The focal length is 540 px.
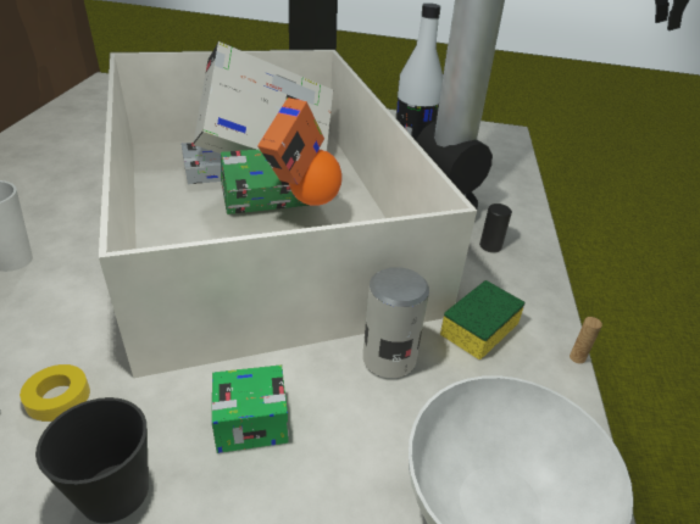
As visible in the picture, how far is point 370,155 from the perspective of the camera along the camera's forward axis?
94.4 centimetres

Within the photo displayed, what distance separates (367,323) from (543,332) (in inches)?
10.33

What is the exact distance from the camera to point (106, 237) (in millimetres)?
549

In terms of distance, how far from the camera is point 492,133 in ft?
4.033

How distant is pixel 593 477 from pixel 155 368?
47.5 centimetres

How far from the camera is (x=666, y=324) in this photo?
1990mm

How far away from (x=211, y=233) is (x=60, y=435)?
0.418m

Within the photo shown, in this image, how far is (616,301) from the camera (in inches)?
82.08

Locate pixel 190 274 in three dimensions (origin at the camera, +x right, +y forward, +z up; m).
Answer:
(-0.160, 0.565, -0.013)

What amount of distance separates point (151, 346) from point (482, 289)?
412 millimetres

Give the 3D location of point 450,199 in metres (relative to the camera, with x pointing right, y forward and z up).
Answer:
(0.127, 0.675, 0.079)

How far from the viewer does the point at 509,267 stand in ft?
2.714

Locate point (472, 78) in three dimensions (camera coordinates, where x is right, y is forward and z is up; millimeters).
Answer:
(174, 764, 259)

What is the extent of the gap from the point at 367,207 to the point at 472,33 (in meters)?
0.328

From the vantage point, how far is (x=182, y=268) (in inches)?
21.94

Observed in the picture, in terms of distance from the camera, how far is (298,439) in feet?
1.871

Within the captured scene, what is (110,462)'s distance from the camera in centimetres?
53.2
